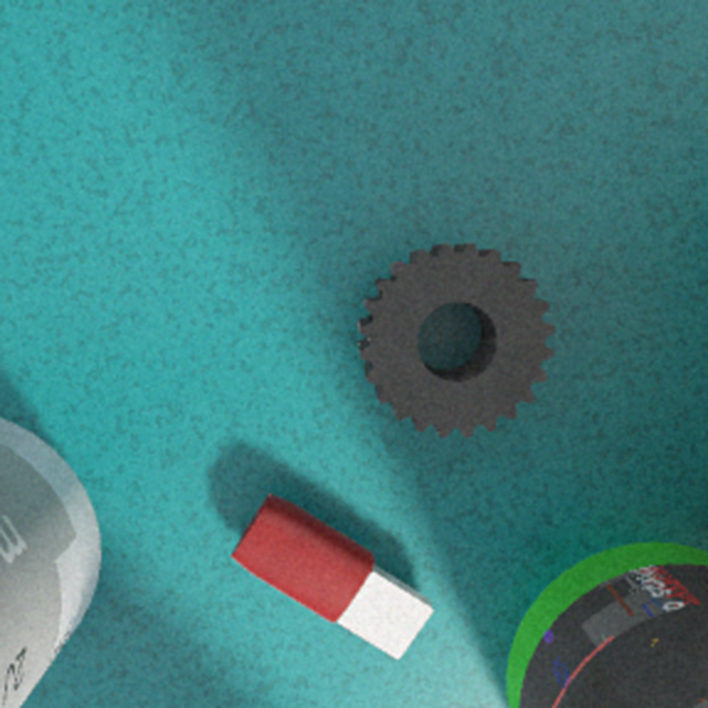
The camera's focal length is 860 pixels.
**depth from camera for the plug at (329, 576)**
19.1 cm.

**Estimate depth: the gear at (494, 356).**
17.9 cm.

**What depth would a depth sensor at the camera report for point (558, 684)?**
17.3 cm.

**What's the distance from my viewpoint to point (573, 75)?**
19.3 cm.

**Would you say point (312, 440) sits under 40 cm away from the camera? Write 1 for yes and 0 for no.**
1

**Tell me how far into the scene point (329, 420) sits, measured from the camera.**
20.1 cm.

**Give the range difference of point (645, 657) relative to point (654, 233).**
-4.0 cm.

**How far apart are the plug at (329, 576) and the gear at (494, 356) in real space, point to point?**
6.1 cm.

